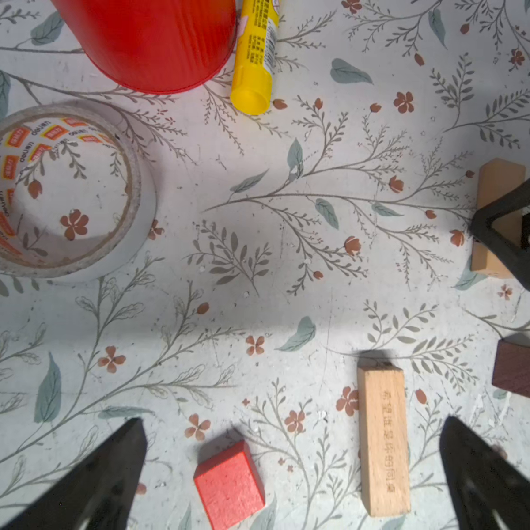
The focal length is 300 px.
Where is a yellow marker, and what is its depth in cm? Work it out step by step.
Position in the image: (258, 23)
Endpoints: (236, 54), (275, 58)
Size in the image = sqrt((275 - 236)^2 + (58 - 54)^2) = 39 px
True size ≈ 2.4 cm
Depth = focal length * true size / size in the image = 300 * 2.4 / 39 = 18.5 cm
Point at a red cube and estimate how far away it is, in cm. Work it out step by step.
Position in the image: (228, 482)
Endpoints: (200, 497), (258, 475)
Size in the image = sqrt((258 - 200)^2 + (497 - 475)^2) = 62 px
True size ≈ 3.2 cm
Depth = focal length * true size / size in the image = 300 * 3.2 / 62 = 15.5 cm
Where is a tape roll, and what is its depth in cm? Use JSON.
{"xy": [58, 192], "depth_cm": 18.2}
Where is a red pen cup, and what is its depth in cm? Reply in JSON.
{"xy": [160, 45], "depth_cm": 16.6}
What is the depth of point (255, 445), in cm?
17.9
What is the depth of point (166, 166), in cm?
19.3
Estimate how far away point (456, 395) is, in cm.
19.7
